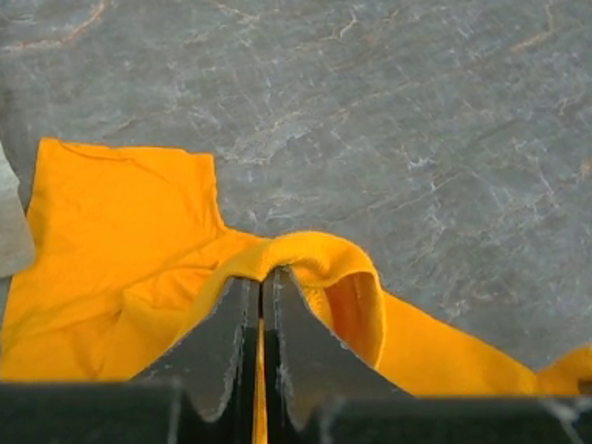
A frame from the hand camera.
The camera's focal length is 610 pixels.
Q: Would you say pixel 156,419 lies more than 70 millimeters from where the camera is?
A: No.
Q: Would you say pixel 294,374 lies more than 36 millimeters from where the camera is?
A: Yes.
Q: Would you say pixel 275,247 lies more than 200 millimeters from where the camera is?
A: No.
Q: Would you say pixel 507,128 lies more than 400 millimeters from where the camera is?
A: Yes.
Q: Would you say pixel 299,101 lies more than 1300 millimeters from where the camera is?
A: No.
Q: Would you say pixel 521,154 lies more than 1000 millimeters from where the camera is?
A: No.
